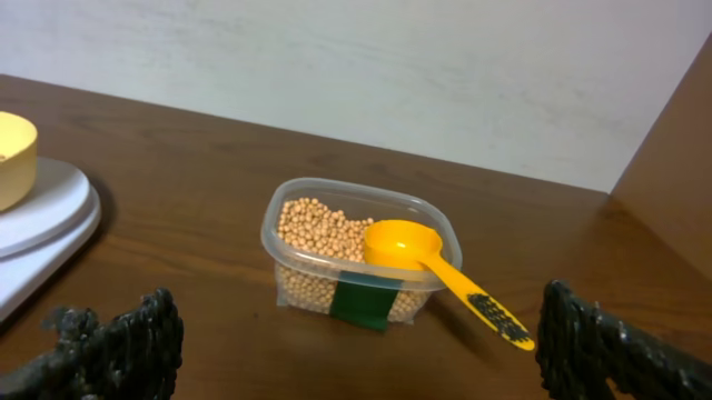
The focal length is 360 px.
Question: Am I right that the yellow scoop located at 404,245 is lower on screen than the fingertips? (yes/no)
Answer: no

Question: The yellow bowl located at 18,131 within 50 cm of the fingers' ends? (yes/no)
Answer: yes

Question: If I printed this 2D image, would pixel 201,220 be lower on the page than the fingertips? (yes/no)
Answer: no

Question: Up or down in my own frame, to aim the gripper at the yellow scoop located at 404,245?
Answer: down

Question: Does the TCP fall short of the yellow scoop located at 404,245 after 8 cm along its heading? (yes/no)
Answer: yes

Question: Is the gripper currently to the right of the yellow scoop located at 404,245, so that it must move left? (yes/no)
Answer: no

